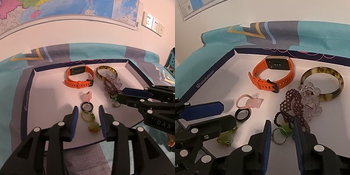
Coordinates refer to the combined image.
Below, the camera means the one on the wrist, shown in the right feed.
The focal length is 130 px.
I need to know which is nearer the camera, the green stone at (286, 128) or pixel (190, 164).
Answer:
pixel (190, 164)
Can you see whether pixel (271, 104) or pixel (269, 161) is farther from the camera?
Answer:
pixel (271, 104)
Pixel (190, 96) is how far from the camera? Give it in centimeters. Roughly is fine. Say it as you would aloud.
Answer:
twenty-one centimetres
